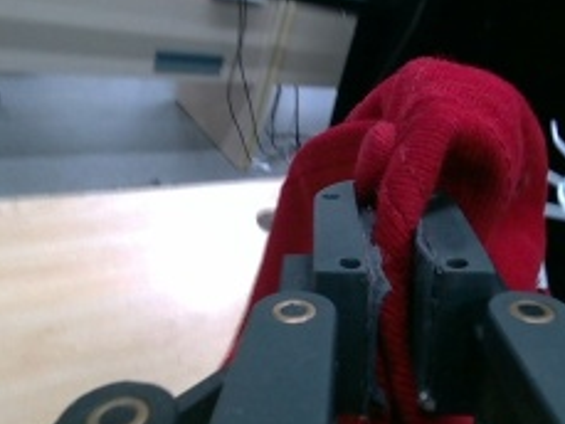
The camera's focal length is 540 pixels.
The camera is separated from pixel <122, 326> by 16.0 inches.
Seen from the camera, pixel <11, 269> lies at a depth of 16.8 inches.
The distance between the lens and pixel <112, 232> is 19.4 inches.
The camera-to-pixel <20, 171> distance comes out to 59.3 inches.
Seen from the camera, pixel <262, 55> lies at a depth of 64.0 inches.
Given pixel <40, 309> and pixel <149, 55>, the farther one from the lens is pixel <149, 55>.
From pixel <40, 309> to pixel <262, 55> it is 53.0 inches.
